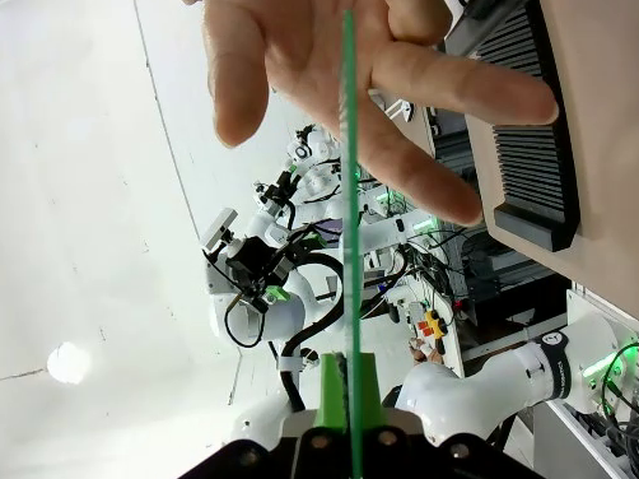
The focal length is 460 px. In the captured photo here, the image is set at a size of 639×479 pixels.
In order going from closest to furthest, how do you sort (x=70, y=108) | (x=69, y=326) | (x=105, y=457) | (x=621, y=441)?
(x=621, y=441) → (x=105, y=457) → (x=70, y=108) → (x=69, y=326)

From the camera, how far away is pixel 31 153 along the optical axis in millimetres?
4458

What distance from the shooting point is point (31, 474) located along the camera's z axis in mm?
3577

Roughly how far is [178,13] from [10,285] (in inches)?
146.25

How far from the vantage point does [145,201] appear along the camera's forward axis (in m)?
4.958

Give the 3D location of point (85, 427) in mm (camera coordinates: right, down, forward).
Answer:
(-2659, 2093, 4403)

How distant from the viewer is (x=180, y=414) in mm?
4522

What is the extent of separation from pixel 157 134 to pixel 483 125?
15.367 feet

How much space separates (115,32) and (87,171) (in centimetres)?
160.3

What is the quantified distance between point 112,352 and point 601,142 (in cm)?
573.8

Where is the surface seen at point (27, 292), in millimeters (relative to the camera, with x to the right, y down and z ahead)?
(-3500, 603, 4678)

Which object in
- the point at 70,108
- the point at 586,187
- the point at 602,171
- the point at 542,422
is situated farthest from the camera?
the point at 70,108

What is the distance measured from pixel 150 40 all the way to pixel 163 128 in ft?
3.369

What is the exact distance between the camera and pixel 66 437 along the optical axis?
4.232 m

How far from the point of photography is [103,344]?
201.21 inches

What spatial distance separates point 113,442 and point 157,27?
4485 mm

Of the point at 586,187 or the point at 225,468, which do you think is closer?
the point at 225,468

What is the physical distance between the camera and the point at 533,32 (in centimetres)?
47.3

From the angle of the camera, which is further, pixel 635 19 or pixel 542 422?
pixel 542 422

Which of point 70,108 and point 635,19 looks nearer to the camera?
point 635,19

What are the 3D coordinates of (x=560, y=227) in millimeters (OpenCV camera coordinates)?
(308, -17, 530)

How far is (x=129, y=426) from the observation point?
14.344ft

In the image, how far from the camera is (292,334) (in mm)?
831
